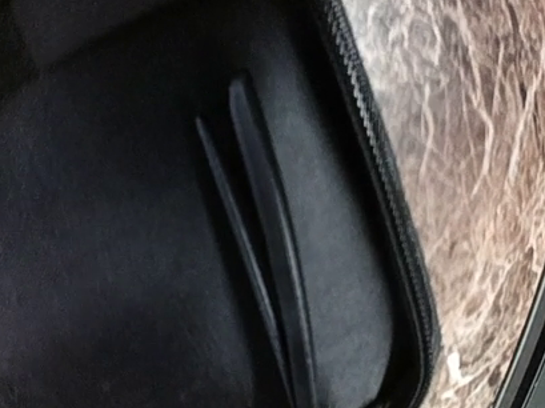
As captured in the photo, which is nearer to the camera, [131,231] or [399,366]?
[131,231]

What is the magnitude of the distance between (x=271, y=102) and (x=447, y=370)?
0.087 m

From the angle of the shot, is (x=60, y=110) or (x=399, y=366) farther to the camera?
(x=399, y=366)

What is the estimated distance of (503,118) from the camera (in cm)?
10.2

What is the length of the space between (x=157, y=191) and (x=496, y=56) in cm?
8.4

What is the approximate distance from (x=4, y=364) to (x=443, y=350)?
10.4 cm

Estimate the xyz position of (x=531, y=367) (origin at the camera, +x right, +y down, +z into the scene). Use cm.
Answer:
(8.5, 5.5, 12.9)

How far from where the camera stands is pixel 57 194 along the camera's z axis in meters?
0.071

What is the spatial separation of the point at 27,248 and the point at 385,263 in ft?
0.235

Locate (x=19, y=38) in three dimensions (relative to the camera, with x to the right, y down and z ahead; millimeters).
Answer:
(-41, -26, 63)

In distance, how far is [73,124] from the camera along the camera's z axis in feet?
0.228

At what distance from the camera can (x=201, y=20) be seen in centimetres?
7.3

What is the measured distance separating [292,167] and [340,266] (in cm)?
2.3

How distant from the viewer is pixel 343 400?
9.9cm

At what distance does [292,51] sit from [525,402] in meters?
0.140

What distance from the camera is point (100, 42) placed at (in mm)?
68

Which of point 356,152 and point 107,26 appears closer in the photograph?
point 107,26

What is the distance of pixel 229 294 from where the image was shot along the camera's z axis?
3.34 inches

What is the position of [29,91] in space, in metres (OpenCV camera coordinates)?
(-0.040, -0.018, 0.066)

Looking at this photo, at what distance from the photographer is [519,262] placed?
0.114 meters

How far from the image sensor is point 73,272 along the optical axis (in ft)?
0.244
